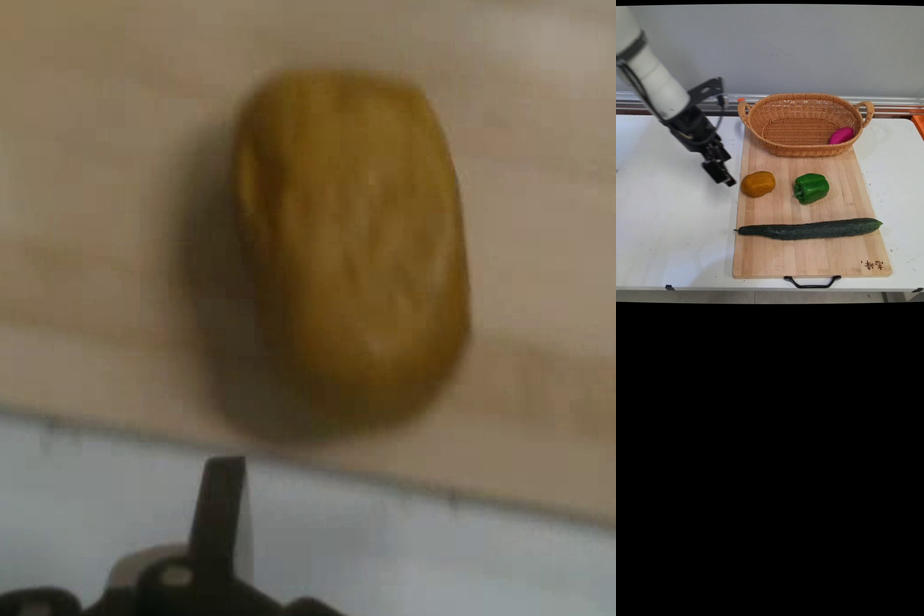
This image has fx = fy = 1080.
Estimate the camera's range to the potato located at (353, 244). A rough figure will do. -> approximately 257 millimeters
the depth at point (385, 230)? A rough figure will do. -> approximately 259 millimeters
So is point (509, 267) further from the camera than 200 millimeters, would you say? -> yes
what is distance of point (121, 373) to the camera
A rough figure will do. -> approximately 298 millimeters
What distance separates point (219, 423) from the camera? A rough figure will do. -> approximately 299 millimeters
How long would a straight line from point (121, 373) to the potato located at (353, 244) be? A rough figure will do. -> approximately 82 millimeters
How far is point (69, 326) from me, looking through this camera? A rough figure will do. -> approximately 298 millimeters
what is distance of point (543, 403) to the camera
A rough figure will do. -> approximately 307 millimeters
